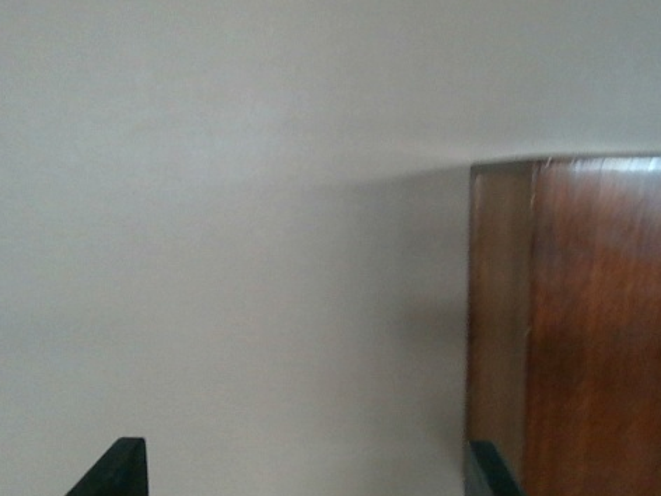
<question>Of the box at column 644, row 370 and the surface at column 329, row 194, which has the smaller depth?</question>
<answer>The box at column 644, row 370.</answer>
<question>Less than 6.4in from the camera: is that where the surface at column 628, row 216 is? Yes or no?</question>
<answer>No.</answer>
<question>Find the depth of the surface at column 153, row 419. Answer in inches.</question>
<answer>24.2in.</answer>
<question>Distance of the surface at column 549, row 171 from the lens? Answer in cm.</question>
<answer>34.5cm.</answer>
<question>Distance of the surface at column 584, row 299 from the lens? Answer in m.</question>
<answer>0.353m.</answer>
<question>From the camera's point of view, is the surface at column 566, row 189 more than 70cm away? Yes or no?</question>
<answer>No.</answer>
